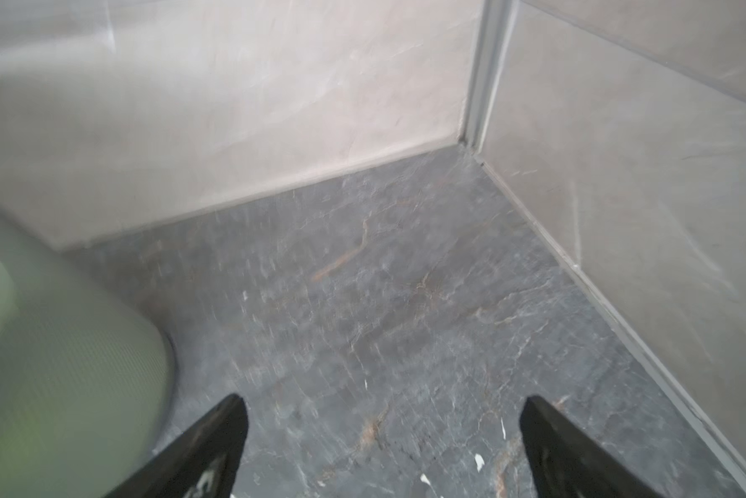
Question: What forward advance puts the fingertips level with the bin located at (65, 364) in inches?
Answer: That'd be 3.2 inches.

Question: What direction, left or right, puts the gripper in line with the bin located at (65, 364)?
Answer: My answer: left.

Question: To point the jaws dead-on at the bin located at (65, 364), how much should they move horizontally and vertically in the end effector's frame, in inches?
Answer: You'd move 8.7 inches left and 2.8 inches down.

